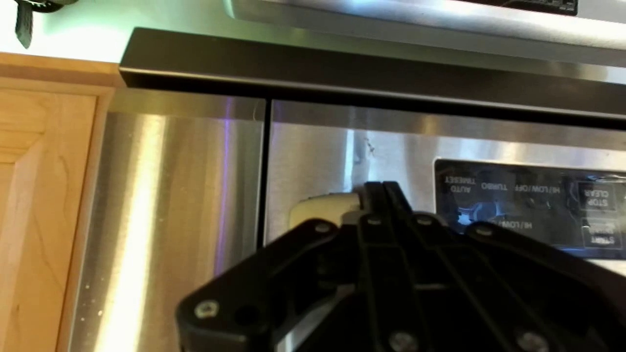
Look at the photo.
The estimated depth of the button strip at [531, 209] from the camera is 0.19 m.
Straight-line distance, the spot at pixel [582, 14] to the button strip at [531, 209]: 0.54 m.
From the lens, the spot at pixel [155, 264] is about 0.16 m away.
